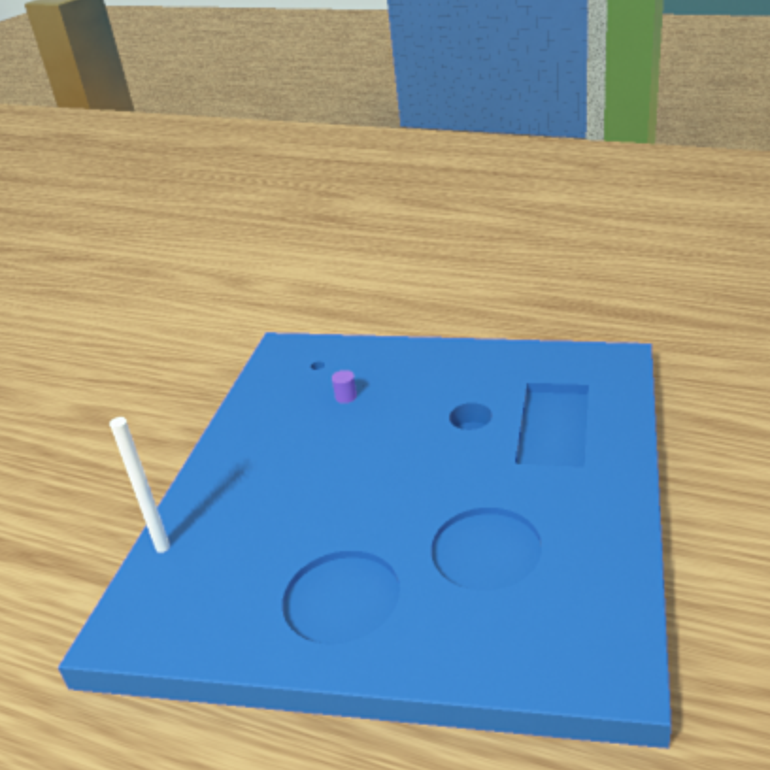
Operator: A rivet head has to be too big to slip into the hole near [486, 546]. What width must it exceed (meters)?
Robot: 0.039 m
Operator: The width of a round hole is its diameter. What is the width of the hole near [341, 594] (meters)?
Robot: 0.039 m
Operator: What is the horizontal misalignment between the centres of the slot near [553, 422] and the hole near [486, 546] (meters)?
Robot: 0.073 m
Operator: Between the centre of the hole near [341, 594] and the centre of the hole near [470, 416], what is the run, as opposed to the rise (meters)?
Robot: 0.102 m
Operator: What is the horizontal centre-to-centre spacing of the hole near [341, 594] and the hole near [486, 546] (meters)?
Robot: 0.052 m
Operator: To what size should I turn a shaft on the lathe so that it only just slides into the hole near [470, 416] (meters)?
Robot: 0.018 m
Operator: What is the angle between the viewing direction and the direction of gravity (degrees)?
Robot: 54°
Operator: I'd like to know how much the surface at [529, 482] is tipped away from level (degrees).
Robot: 0°
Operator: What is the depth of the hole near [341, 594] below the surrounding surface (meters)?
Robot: 0.004 m
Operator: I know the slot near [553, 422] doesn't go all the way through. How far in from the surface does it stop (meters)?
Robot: 0.005 m
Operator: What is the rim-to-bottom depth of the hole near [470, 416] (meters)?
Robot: 0.011 m
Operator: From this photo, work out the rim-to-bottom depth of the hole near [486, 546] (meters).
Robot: 0.003 m
